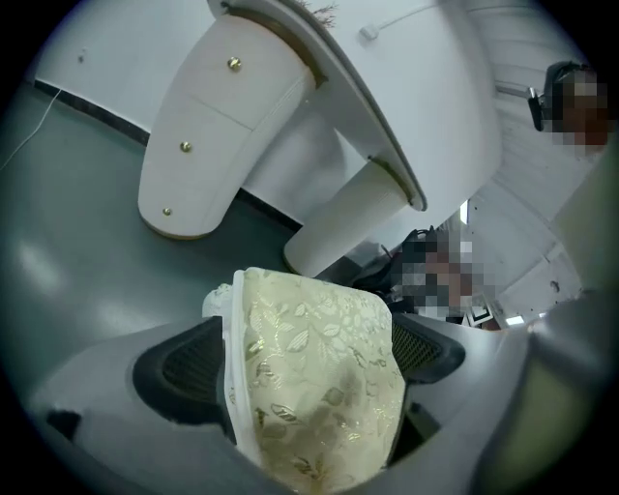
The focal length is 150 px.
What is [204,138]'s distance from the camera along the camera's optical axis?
0.264 metres

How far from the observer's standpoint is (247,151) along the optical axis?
1.210 feet

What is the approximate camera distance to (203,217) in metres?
0.462

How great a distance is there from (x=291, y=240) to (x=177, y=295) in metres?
0.618

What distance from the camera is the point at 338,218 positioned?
67.2 cm

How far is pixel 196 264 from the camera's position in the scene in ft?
1.536

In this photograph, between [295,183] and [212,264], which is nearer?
[212,264]

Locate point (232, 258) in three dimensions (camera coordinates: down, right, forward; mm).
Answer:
(61, -344, 609)

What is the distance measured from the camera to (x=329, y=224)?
0.695 metres

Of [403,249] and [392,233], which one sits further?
[392,233]

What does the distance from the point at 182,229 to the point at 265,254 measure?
0.425 meters

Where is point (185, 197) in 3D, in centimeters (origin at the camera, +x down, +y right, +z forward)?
(-14.5, -37.9, 35.5)

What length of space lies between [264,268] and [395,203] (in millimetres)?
693

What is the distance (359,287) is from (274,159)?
44.37 inches

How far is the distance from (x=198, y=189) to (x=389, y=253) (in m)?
1.549

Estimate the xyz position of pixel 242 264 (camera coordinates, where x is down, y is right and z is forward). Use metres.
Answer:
(0.089, -0.306, 0.629)

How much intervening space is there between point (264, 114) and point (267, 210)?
75.2 cm

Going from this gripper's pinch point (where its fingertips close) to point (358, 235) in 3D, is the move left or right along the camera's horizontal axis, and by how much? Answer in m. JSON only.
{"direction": "right", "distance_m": 0.232}

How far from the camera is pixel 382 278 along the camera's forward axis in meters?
1.003

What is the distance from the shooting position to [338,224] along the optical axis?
2.218 feet

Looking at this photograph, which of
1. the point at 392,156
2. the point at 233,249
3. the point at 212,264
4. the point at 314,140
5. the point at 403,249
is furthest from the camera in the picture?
the point at 403,249

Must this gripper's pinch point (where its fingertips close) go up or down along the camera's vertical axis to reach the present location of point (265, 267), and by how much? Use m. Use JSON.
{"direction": "down", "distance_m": 0.060}

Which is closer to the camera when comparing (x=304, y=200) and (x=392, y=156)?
(x=392, y=156)

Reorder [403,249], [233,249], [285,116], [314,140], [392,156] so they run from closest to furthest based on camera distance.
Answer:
1. [285,116]
2. [392,156]
3. [233,249]
4. [314,140]
5. [403,249]

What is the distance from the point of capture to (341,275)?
146.7cm

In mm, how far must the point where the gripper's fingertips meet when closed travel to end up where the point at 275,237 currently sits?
868

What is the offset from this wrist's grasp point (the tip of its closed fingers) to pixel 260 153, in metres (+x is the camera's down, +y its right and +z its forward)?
(-0.372, -0.176, 0.333)
